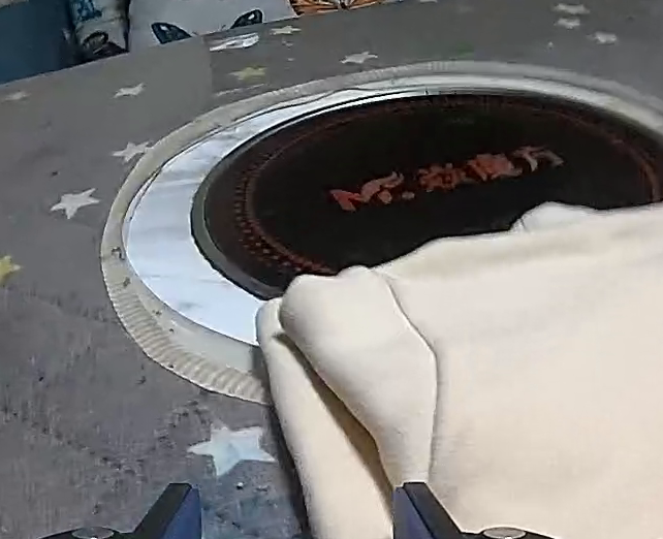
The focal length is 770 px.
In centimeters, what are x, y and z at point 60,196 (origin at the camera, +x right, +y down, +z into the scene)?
(-13.9, -3.9, 37.8)

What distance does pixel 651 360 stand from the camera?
0.621 ft

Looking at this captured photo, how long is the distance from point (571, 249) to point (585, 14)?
1.326 ft

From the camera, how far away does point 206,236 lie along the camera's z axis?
33.0 cm

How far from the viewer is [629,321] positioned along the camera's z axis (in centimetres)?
20.3

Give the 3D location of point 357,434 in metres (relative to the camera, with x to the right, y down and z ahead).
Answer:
(0.007, 0.042, 0.193)

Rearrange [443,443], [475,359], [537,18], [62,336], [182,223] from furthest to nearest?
[537,18]
[182,223]
[62,336]
[475,359]
[443,443]

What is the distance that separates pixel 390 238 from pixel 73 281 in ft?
0.430

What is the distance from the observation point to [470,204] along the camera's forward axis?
332 millimetres

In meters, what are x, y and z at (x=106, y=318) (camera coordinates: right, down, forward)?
(-0.083, 0.018, 0.277)

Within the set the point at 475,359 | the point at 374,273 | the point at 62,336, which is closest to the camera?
the point at 475,359

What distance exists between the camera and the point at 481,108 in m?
0.424

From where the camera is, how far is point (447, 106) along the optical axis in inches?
16.90

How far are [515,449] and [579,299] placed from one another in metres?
0.063

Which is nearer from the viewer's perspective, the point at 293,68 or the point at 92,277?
the point at 92,277

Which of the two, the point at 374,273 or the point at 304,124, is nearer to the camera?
the point at 374,273

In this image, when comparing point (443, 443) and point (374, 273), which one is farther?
point (374, 273)

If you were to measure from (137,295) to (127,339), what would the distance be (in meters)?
0.029

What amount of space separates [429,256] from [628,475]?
10.3cm

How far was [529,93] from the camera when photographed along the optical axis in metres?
0.440

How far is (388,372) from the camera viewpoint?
195 mm

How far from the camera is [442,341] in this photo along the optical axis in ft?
0.668

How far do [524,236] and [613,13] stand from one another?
41.7 cm
